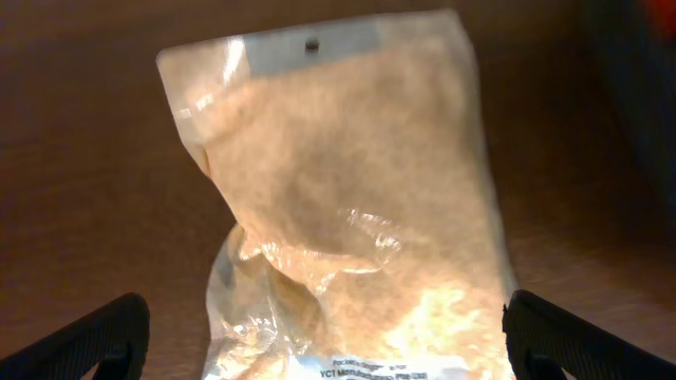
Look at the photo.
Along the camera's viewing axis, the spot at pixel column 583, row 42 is 6.7 inches out.
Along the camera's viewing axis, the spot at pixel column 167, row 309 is 6.7 inches out.
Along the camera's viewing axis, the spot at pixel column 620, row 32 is 5.7 inches out.
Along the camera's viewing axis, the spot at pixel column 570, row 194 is 6.1 inches out.
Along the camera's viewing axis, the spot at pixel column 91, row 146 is 7.8 inches out.
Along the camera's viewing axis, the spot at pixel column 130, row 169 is 7.5 inches out.
